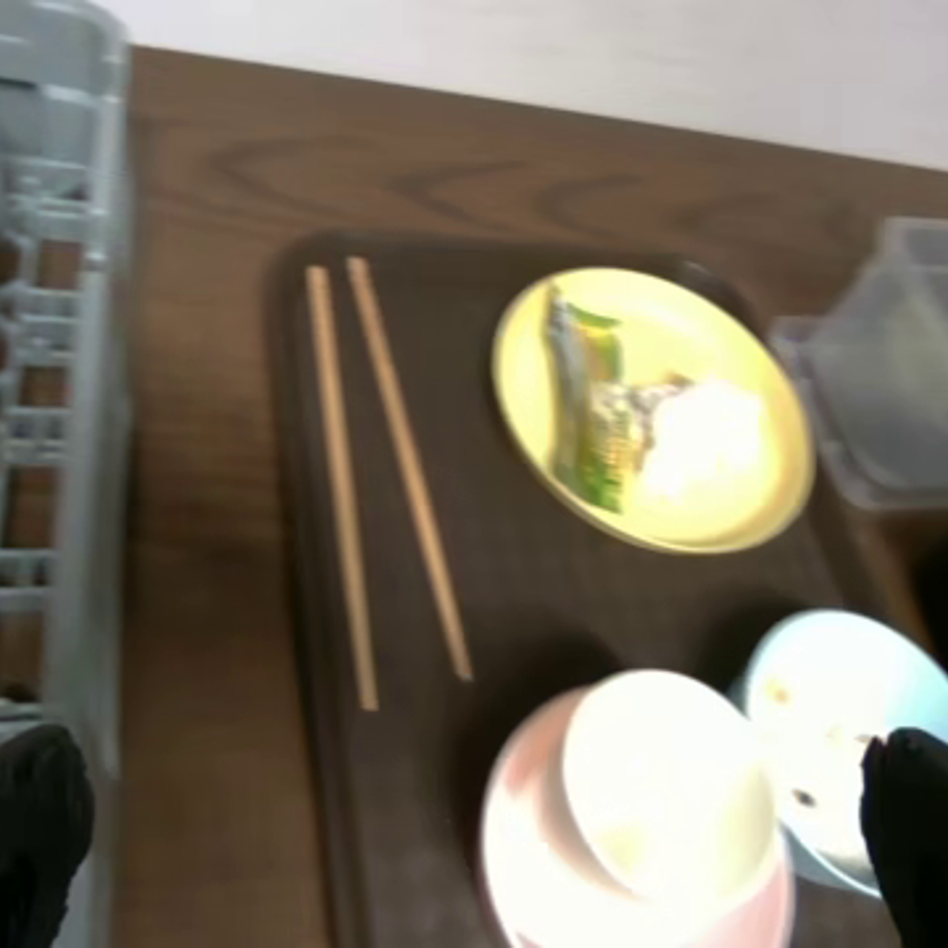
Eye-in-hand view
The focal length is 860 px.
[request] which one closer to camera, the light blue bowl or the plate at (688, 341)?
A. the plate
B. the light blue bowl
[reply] B
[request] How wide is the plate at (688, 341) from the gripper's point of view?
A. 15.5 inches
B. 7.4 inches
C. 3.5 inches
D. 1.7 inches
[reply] B
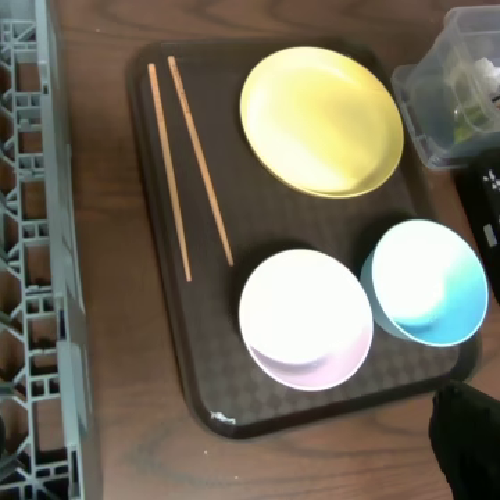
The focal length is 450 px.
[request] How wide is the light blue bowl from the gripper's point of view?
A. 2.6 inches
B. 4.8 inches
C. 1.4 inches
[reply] B
